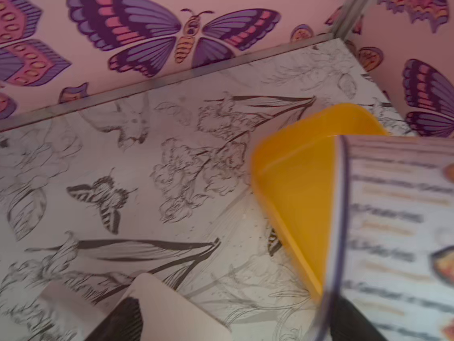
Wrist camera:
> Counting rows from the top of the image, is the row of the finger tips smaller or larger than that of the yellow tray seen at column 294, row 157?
Larger.
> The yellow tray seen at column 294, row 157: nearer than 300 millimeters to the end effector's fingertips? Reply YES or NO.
NO.
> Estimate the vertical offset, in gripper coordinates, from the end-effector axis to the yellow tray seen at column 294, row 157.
119 millimeters down.
